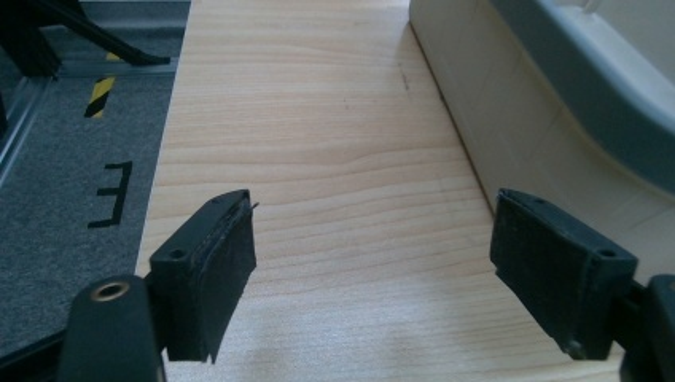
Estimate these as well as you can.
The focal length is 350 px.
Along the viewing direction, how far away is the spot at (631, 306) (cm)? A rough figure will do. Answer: It's 7 centimeters away.
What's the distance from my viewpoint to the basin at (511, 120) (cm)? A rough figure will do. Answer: Roughly 15 centimeters.
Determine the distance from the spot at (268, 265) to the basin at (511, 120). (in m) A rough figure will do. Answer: They're about 0.13 meters apart.
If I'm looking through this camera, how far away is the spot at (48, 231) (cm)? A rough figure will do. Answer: About 79 centimeters from the camera.
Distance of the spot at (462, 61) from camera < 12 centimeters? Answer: no
